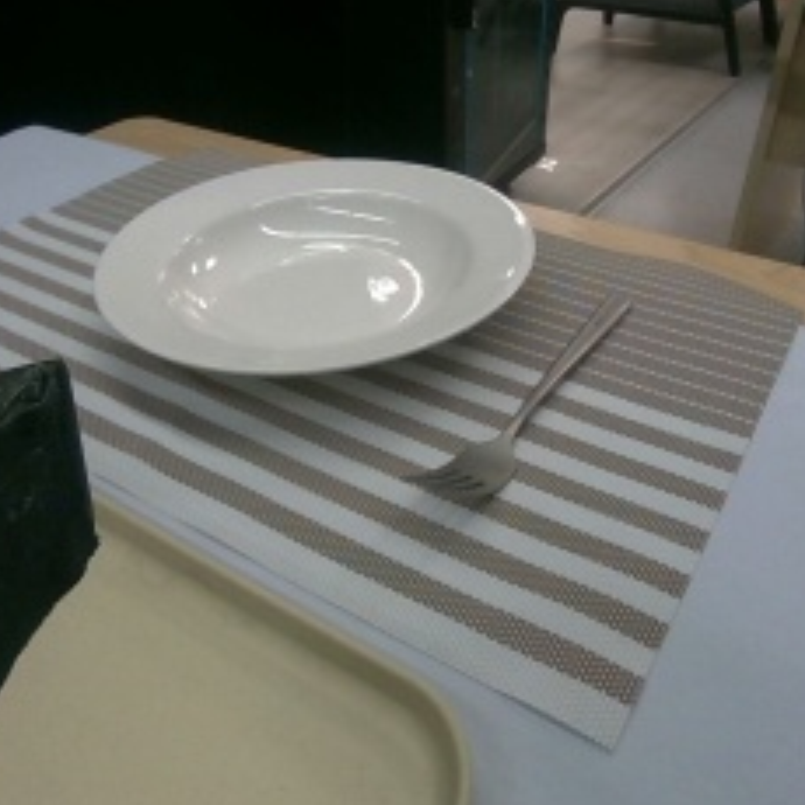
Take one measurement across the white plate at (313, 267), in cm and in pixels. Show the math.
Real span ≈ 20.6 cm
Opposite edges: (99, 267), (530, 267)
Apparent span = 530 − 99 = 431 px
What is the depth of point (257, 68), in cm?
109.9
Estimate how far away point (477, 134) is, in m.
1.853
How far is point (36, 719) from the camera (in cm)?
22.1
